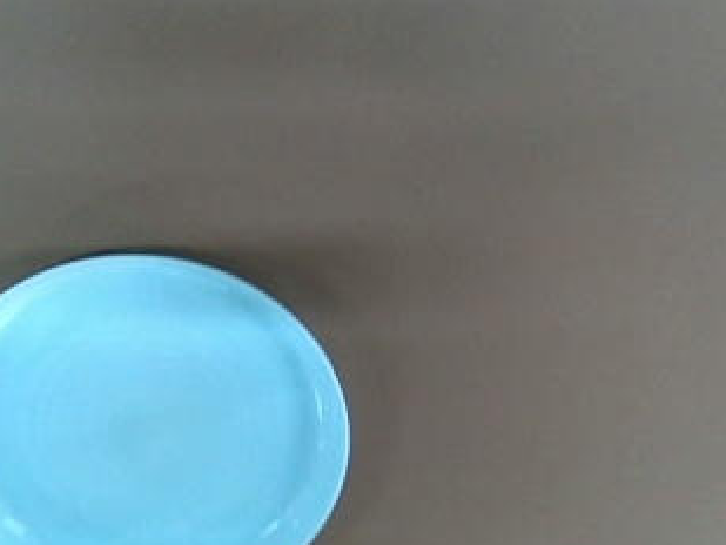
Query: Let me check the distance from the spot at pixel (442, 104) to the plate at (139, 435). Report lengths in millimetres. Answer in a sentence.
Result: In the real scene, the spot at pixel (442, 104) and the plate at (139, 435) are separated by 201 mm, point to point.
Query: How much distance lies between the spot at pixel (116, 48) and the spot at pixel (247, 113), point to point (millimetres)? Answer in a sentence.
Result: As the crow flies, the spot at pixel (116, 48) to the spot at pixel (247, 113) is 57 mm.
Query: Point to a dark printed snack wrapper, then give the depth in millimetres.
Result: I can't spot any dark printed snack wrapper.
